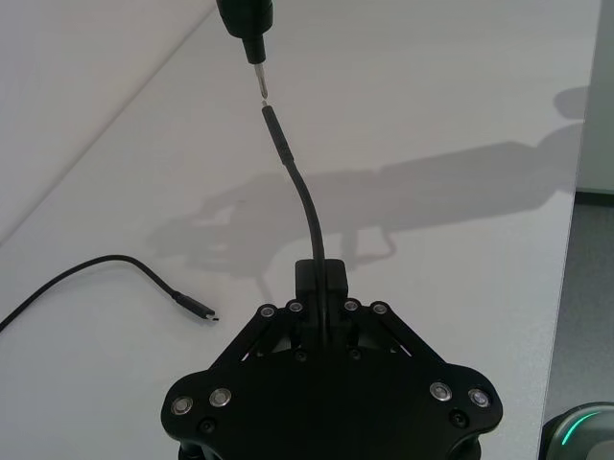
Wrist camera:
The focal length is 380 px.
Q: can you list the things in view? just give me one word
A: cables
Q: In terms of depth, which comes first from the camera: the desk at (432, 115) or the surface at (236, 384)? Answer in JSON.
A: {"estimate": "surface at (236, 384)"}
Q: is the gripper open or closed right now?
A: closed, or nearly so
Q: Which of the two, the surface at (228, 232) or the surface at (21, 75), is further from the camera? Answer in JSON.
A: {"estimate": "surface at (21, 75)"}
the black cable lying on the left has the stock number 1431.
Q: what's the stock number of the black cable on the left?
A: it's 1431
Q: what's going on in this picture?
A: a black robot gripper is over a white surface with a black cable running out from its jaws towards a dark tool with a metal tip, and another black cable lies off to the left.
